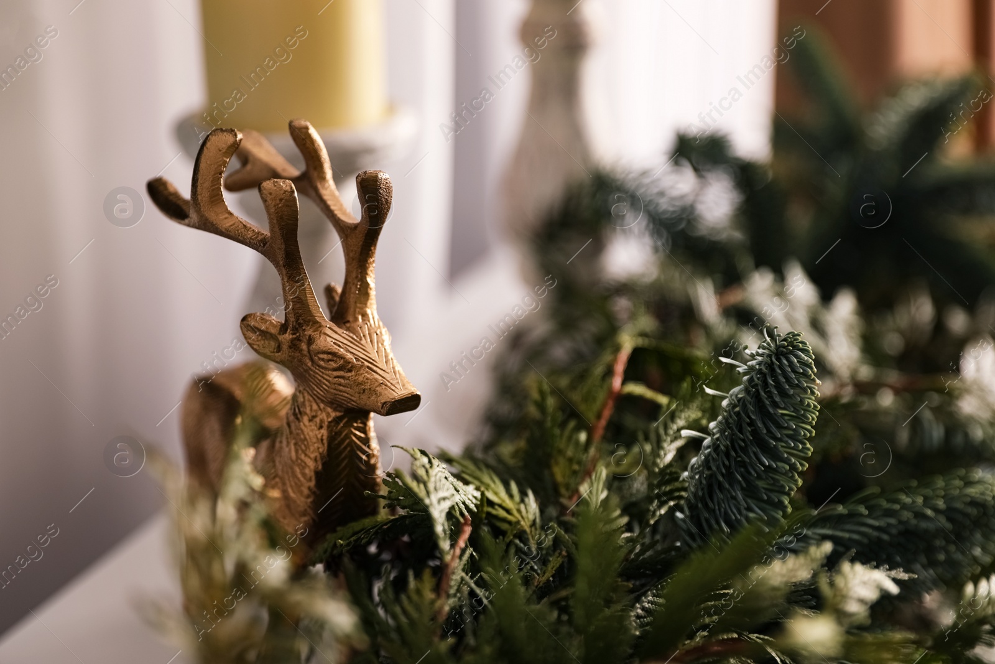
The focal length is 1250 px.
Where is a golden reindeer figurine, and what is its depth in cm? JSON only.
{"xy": [303, 341], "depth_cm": 41.2}
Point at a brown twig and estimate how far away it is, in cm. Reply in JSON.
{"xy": [606, 413], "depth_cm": 45.3}
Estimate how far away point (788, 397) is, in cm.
37.3
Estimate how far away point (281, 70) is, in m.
0.52
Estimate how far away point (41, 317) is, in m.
0.56
